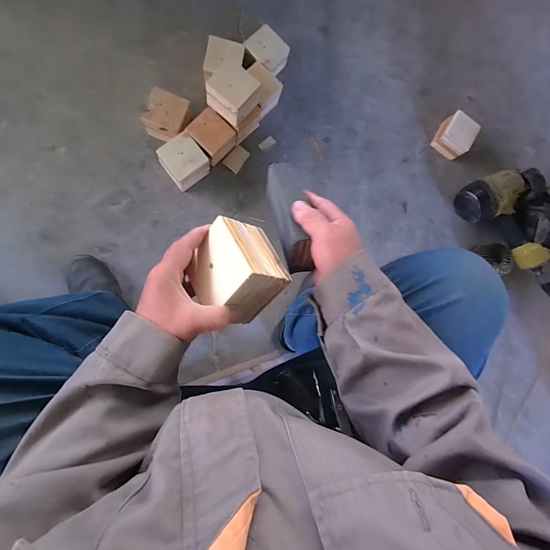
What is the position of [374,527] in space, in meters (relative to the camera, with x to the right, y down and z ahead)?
(0.058, 0.147, 0.179)

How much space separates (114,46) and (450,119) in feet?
3.212

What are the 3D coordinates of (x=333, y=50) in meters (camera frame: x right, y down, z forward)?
(0.176, -0.678, 0.928)

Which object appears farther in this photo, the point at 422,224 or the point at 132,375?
the point at 422,224

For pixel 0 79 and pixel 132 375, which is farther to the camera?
pixel 0 79

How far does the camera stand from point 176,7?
86.7cm

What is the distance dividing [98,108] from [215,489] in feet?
2.944

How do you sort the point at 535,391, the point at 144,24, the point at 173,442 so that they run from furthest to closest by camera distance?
the point at 535,391
the point at 144,24
the point at 173,442

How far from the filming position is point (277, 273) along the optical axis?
1.161 feet

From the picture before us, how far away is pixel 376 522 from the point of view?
0.589ft

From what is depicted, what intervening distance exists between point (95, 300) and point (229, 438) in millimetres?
532

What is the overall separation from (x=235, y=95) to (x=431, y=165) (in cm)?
63.1

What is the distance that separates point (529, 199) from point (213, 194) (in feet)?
2.970

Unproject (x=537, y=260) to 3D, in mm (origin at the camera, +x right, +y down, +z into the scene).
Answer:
(741, -40, 866)

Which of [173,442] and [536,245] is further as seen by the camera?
[536,245]

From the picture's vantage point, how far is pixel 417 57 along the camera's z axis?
945 millimetres

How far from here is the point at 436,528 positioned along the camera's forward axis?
0.171 m

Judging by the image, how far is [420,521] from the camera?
6.83 inches

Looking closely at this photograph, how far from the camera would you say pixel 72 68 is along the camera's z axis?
2.652ft

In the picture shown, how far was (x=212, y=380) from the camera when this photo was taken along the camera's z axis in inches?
31.16

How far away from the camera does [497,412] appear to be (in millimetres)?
914

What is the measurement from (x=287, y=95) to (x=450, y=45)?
0.580 meters

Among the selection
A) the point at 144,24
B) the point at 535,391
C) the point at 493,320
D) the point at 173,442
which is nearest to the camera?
the point at 173,442
